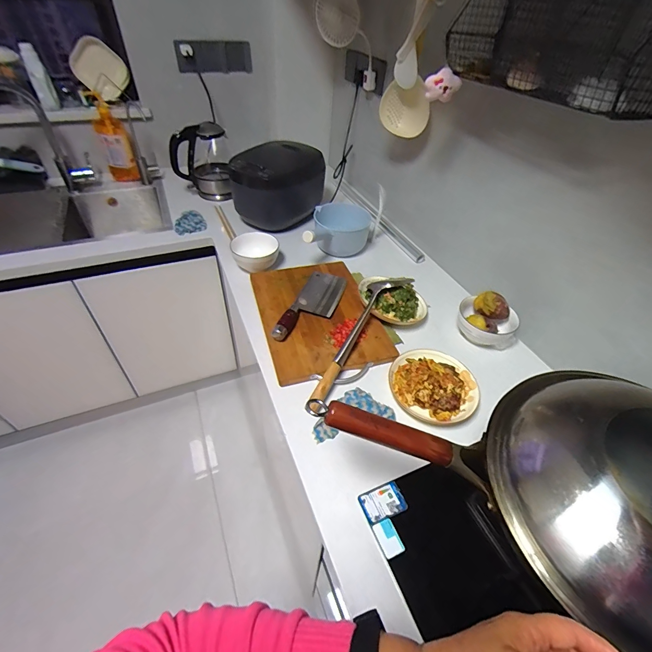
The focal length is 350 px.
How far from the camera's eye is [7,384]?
1.169 meters

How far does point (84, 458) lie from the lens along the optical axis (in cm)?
139.4

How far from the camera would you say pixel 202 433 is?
1495 mm

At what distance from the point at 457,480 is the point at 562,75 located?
0.722m

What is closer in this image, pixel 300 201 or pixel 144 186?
pixel 300 201

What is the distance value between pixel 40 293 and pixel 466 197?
1216 millimetres

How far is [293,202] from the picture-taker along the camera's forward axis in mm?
1095

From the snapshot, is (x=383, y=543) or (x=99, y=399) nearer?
(x=383, y=543)

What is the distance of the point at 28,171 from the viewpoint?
3.698ft

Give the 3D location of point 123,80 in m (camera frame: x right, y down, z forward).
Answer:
(-0.910, -1.104, 1.552)

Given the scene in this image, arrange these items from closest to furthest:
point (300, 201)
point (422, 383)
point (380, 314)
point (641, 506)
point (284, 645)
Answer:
1. point (284, 645)
2. point (641, 506)
3. point (422, 383)
4. point (380, 314)
5. point (300, 201)

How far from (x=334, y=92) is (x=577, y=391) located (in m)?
1.410

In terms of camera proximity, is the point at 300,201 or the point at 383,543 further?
the point at 300,201

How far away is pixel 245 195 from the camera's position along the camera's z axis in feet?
3.540

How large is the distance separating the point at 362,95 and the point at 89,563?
1.910m

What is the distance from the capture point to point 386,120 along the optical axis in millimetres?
959

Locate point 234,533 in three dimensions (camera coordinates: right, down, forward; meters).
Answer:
(-0.343, 0.782, 1.304)

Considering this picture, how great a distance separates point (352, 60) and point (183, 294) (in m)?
1.007

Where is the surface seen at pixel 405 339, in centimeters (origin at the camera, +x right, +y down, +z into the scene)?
(18.2, 3.2, 79.2)

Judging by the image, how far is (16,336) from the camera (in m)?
1.081

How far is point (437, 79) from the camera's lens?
679mm

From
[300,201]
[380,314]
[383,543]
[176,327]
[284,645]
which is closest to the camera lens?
[284,645]

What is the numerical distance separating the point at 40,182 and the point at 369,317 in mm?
1250
